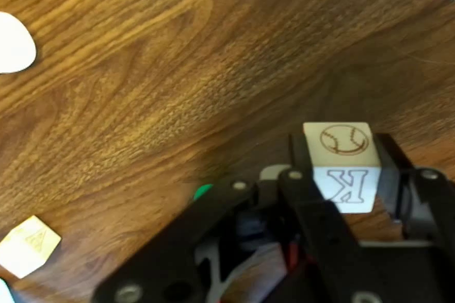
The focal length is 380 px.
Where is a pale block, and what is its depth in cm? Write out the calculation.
Location: (22, 252)
Endpoints: (8, 233), (44, 263)
Size in the image = √((44 − 8)² + (263 − 233)²) = 47 px
Actual size ≈ 3.8 cm
Depth = focal length × actual size / size in the image = 380 × 3.8 / 47 = 30.7 cm
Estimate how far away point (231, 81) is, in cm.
27.2
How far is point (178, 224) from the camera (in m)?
0.101
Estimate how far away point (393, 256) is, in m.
0.092
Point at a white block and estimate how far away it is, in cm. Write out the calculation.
Location: (339, 141)
Endpoints: (337, 122), (355, 212)
Size in the image = √((355 − 337)² + (212 − 122)²) = 92 px
Actual size ≈ 4.0 cm
Depth = focal length × actual size / size in the image = 380 × 4.0 / 92 = 16.5 cm
